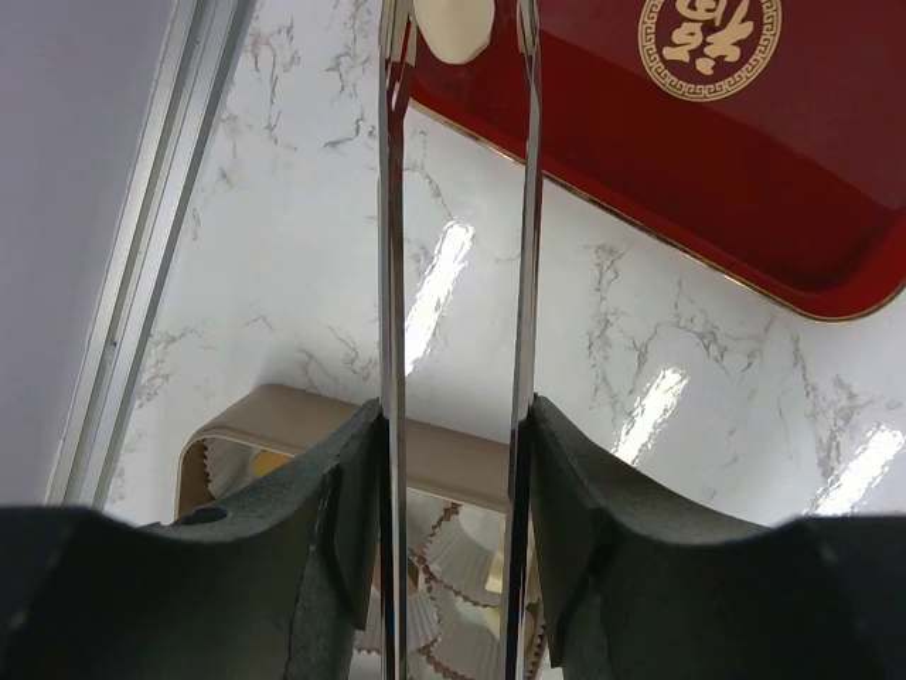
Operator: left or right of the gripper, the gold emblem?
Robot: right
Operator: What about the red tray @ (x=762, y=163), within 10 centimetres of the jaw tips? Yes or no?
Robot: no
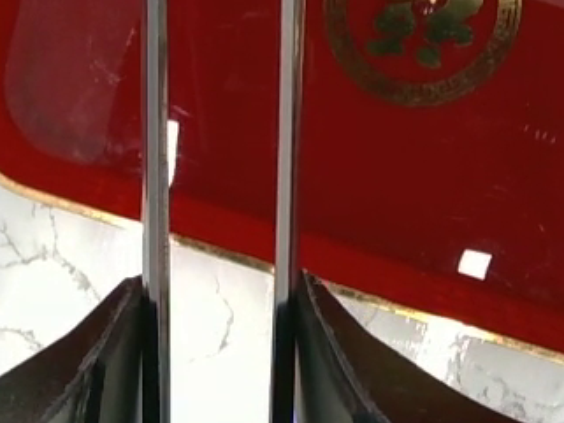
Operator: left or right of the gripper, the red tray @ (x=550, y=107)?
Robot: right
